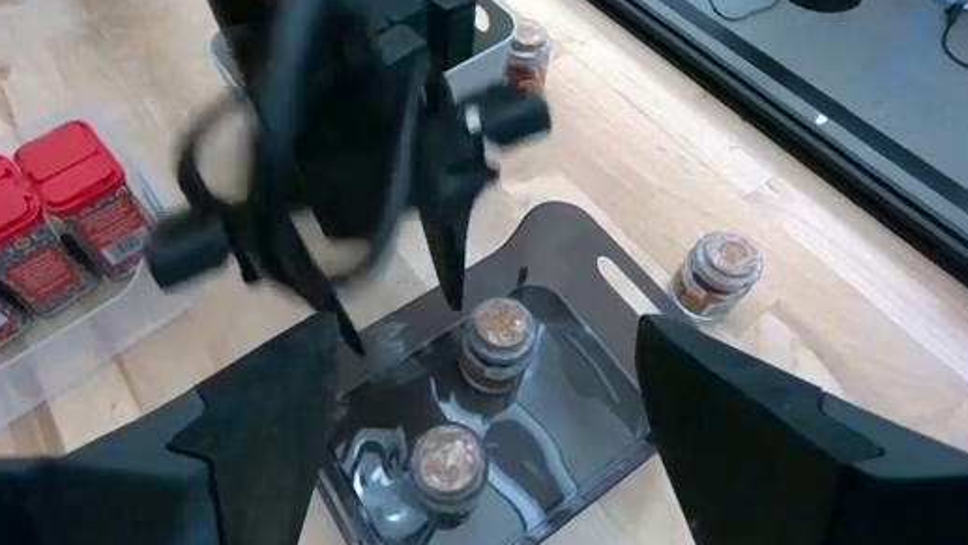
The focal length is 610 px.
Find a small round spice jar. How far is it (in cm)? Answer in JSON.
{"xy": [719, 272], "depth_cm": 35.6}
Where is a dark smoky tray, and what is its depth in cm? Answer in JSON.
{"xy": [562, 431], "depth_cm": 35.8}
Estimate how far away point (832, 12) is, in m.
1.940
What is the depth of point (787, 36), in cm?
188.1
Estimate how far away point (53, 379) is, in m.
0.368
